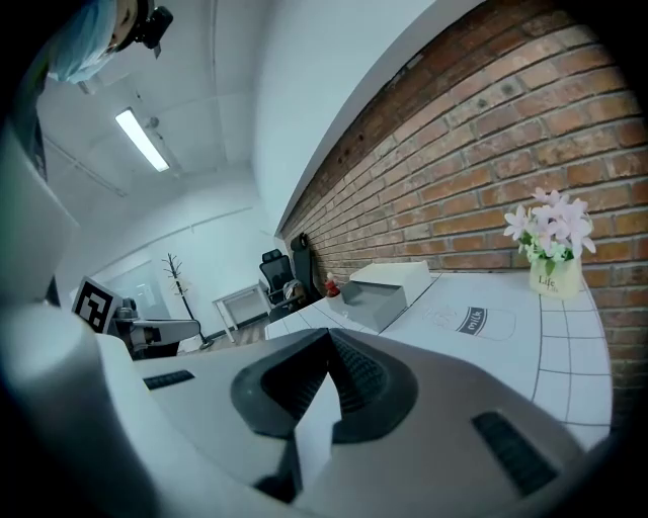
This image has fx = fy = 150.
larger camera distance the spot at column 311, row 119 or the spot at column 260, row 303: spot at column 260, row 303
the spot at column 263, row 221 distance to camera (metres): 2.86
distant one of the spot at column 322, row 222, the spot at column 253, row 218: spot at column 253, row 218
the spot at column 455, row 165–the spot at column 308, row 182 distance (metres): 0.92
spatial distance the spot at column 253, row 218 to the spot at column 322, row 222 (metres): 2.20
